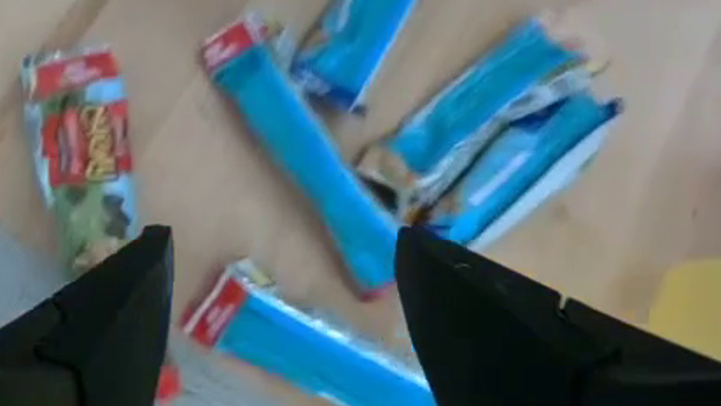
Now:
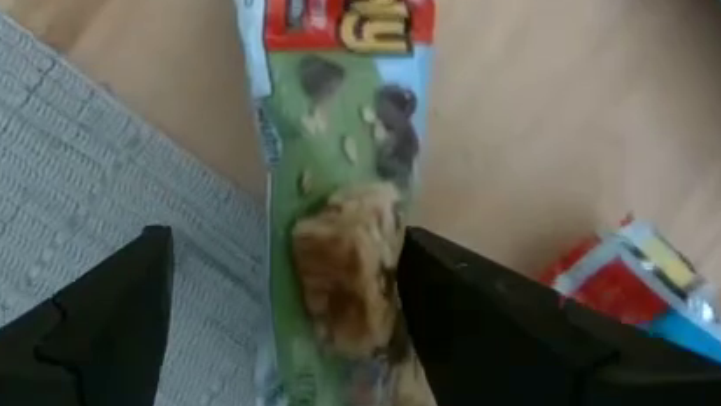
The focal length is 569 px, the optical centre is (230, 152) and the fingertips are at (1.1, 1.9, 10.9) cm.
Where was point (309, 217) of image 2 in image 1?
[77, 257]
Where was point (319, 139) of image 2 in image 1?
[78, 222]
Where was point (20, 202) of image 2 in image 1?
out of view
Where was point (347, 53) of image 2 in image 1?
[88, 182]
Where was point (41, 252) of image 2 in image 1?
out of view
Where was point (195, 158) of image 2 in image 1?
[24, 244]
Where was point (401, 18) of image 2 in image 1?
[112, 164]
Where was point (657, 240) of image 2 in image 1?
[253, 267]
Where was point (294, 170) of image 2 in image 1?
[68, 238]
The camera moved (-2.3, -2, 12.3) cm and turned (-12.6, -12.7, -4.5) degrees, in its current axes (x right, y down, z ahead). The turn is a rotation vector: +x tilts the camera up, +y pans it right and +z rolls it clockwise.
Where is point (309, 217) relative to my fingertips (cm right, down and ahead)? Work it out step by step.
Match in image 1: (77, 257)
Lens distortion: small
With the camera's turn undone = (77, 257) rotated by (12.6, 12.7, 4.5) degrees = (206, 122)
Shift in x = 206 − 309 = -103 px
Pixels from centre = 206 − 230 = -24 px
Depth = (focal length × move right − pixels from centre × move ahead) ÷ shift = (569 × (-2.3) − (-24) × 12.3) ÷ (-103) = (-1308.7 − (-295.2)) ÷ (-103) = -1013.5 ÷ (-103) = 9.8 cm
Right of the camera = (x − centre x) × depth ÷ focal length = (309 − 230) × 9.8 ÷ 569 = 1.4 cm
Down from the camera = (y − centre y) × depth ÷ focal length = (217 − 152) × 9.8 ÷ 569 = 1.1 cm
Offset = (right, down, depth) − fingertips = (1.4, 1.1, 9.8) − (1.1, 1.9, 10.9) = (0.3, -0.8, -1.1) cm
Would closing now pinch that exact spot? maybe
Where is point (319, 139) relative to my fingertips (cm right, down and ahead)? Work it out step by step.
Match in image 1: (78, 222)
Lens distortion: small
With the camera's turn undone = (78, 222) rotated by (12.6, 12.7, 4.5) degrees = (208, 89)
Shift in x = 208 − 319 = -111 px
Pixels from centre = 208 − 230 = -22 px
Depth = (focal length × move right − pixels from centre × move ahead) ÷ shift = (569 × (-2.3) − (-22) × 12.3) ÷ (-111) = (-1308.7 − (-270.6)) ÷ (-111) = -1038.1 ÷ (-111) = 9.4 cm
Right of the camera = (x − centre x) × depth ÷ focal length = (319 − 230) × 9.4 ÷ 569 = 1.5 cm
Down from the camera = (y − centre y) × depth ÷ focal length = (139 − 152) × 9.4 ÷ 569 = -0.2 cm
Offset = (right, down, depth) − fingertips = (1.5, -0.2, 9.4) − (1.1, 1.9, 10.9) = (0.4, -2.1, -1.5) cm
Would closing now pinch that exact spot? no
